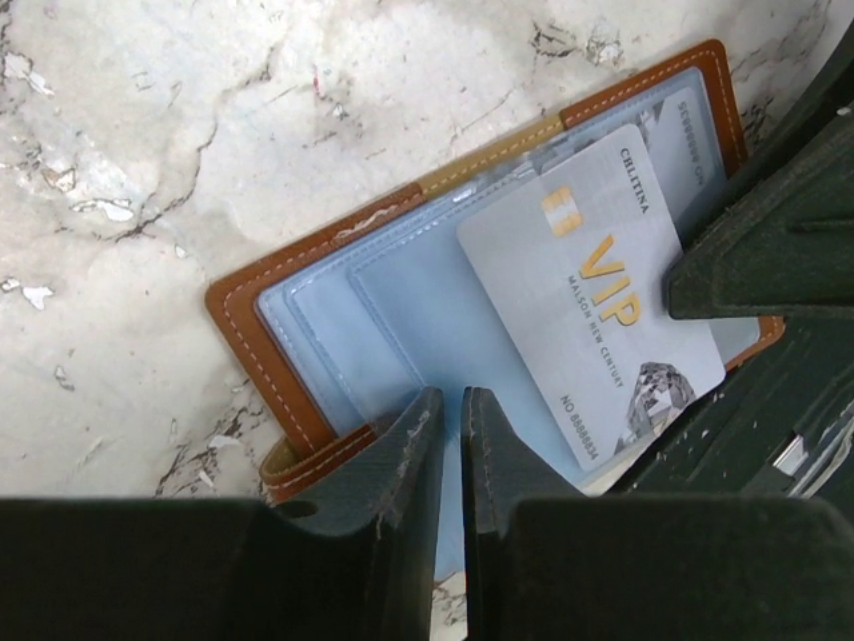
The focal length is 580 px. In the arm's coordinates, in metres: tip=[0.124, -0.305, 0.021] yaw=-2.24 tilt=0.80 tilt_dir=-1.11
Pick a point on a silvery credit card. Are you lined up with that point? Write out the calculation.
Silvery credit card: pixel (571, 246)
Where the gripper would land, going straight down: (442, 390)
Gap right in the image ≈ 0.034 m
Gap up in the image ≈ 0.039 m
Image right, in the arm's axes = (cos(yaw), sin(yaw)) = (cos(-2.24), sin(-2.24)) = (-0.620, -0.784)
Image up, in the arm's axes = (-sin(yaw), cos(yaw)) = (0.784, -0.620)
Move = gap right × image right + gap up × image up = 0.034 × (-0.620, -0.784) + 0.039 × (0.784, -0.620) = (0.009, -0.051) m
New position = tip + move = (0.124, -0.305) + (0.009, -0.051) = (0.133, -0.356) m
Distance to move = √(0.009² + (-0.051)²) = 0.052 m
Lined up (within 0.02 m)? 0.052 ≥ 0.02, so no
